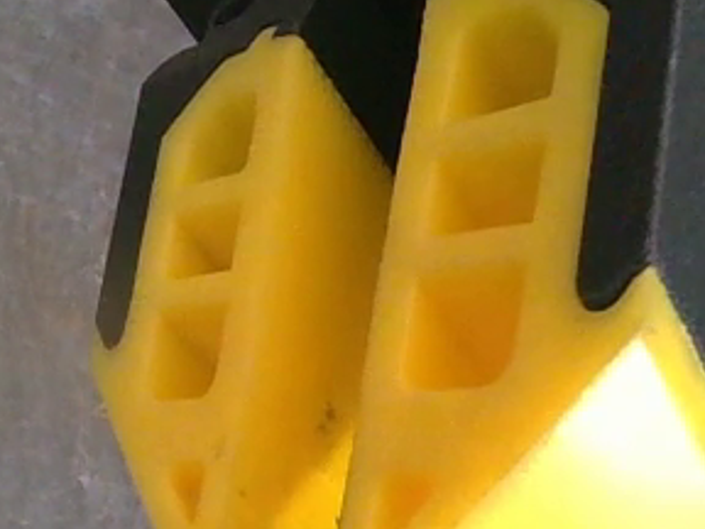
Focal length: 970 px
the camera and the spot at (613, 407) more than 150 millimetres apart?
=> Nope
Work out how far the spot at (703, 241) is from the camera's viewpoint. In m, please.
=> About 0.076 metres from the camera.
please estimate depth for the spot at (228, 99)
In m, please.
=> I'd say 0.108 metres.
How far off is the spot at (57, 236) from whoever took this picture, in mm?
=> The depth is 465 millimetres.
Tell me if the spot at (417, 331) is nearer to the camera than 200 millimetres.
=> Yep
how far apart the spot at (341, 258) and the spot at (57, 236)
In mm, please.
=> I'd say 387 millimetres.
